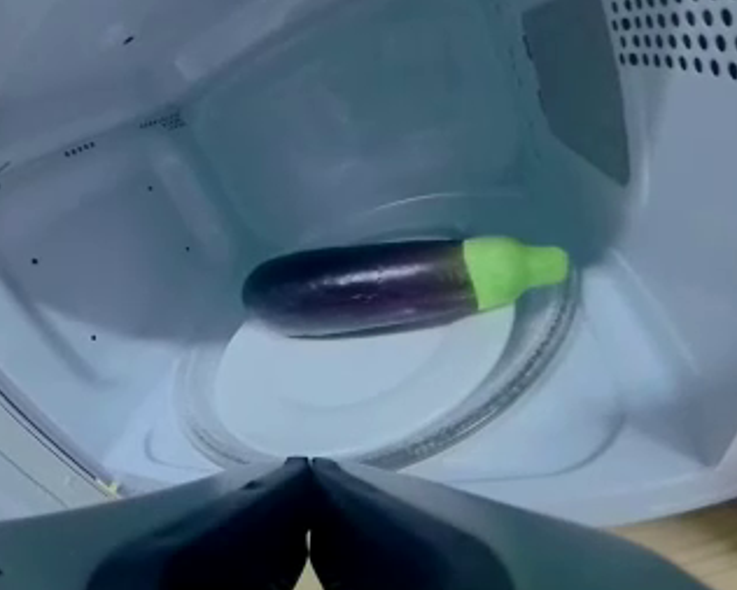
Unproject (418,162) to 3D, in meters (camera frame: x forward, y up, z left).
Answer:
(0.276, 0.106, -0.042)

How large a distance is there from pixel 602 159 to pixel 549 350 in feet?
0.257

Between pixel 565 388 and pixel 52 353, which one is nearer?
pixel 565 388

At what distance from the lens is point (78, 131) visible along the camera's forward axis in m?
0.169

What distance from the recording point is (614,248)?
0.455ft

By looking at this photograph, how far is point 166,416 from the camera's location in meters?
0.200

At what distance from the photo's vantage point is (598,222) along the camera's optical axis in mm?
152

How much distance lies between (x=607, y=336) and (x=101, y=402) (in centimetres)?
27.3

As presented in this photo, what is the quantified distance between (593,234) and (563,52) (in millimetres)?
84

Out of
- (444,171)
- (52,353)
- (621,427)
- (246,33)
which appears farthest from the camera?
(444,171)

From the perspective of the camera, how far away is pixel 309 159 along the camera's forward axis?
288 millimetres

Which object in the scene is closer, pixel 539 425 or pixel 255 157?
pixel 539 425

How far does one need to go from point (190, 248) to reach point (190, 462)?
200 millimetres

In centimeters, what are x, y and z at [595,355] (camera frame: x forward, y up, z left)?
(12.8, -2.3, -8.8)

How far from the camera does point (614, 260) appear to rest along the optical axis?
0.466ft

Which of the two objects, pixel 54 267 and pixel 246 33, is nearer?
pixel 54 267

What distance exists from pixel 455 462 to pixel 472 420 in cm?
1.7

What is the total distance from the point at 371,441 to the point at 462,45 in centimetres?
25.2

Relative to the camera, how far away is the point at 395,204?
0.991ft

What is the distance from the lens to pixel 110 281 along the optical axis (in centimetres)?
20.9

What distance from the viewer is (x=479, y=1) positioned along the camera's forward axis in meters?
0.193

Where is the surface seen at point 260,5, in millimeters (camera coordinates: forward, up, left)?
(176, 183, 62)

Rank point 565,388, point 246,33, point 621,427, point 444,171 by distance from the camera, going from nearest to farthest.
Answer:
point 621,427 < point 565,388 < point 246,33 < point 444,171
